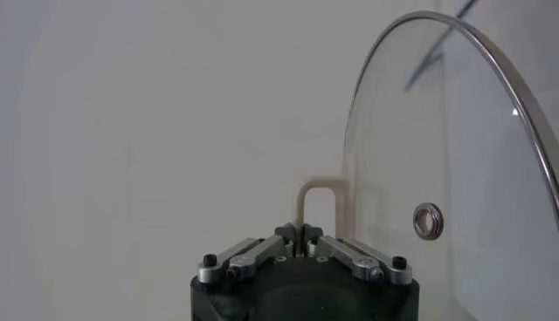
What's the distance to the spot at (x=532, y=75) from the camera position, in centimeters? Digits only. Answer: 35.8
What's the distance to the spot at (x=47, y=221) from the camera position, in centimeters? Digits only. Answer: 54.5
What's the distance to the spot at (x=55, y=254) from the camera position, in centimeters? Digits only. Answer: 54.7
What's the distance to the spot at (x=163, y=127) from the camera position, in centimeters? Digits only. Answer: 54.6
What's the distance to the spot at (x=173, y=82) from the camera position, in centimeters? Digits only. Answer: 54.8
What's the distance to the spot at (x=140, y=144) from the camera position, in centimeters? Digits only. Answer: 54.6
